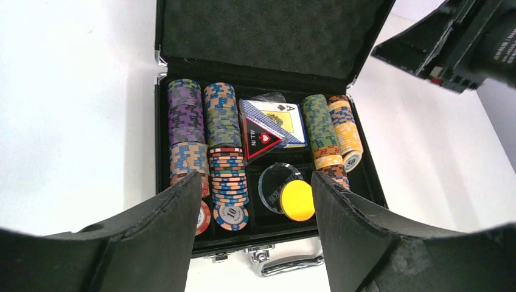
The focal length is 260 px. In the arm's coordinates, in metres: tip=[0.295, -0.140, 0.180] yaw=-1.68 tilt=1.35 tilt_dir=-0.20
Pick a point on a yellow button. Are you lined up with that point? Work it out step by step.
Yellow button: pixel (296, 198)
Spot straight below the gripper: (198, 224)
Offset right in the picture ≈ 0.111 m
Offset up in the picture ≈ 0.034 m
Picture right, in the arm's axes = (cos(yaw), sin(yaw)) = (cos(-1.68), sin(-1.68)) = (-0.109, -0.994)
Picture up, in the arm's axes = (-sin(yaw), cos(yaw)) = (0.994, -0.109)
Move = offset right × picture right + offset up × picture up = 0.111 × (-0.109, -0.994) + 0.034 × (0.994, -0.109) = (0.022, -0.114) m
Target = tip + move = (0.295, -0.140) + (0.022, -0.114) = (0.317, -0.254) m
Length of the move = √(0.022² + (-0.114)²) = 0.116 m
Lined up (within 0.02 m)? 0.116 ≥ 0.02, so no
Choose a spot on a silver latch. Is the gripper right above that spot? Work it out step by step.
Silver latch: pixel (260, 255)
Spot straight below the gripper: (198, 224)
Offset right in the picture ≈ 0.063 m
Offset up in the picture ≈ -0.031 m
Picture right, in the arm's axes = (cos(yaw), sin(yaw)) = (cos(-1.68), sin(-1.68)) = (-0.109, -0.994)
Picture up, in the arm's axes = (-sin(yaw), cos(yaw)) = (0.994, -0.109)
Move = offset right × picture right + offset up × picture up = 0.063 × (-0.109, -0.994) + (-0.031) × (0.994, -0.109) = (-0.038, -0.059) m
Target = tip + move = (0.295, -0.140) + (-0.038, -0.059) = (0.257, -0.199) m
Length of the move = √((-0.038)² + (-0.059)²) = 0.070 m
Lined up (within 0.02 m)? 0.070 ≥ 0.02, so no
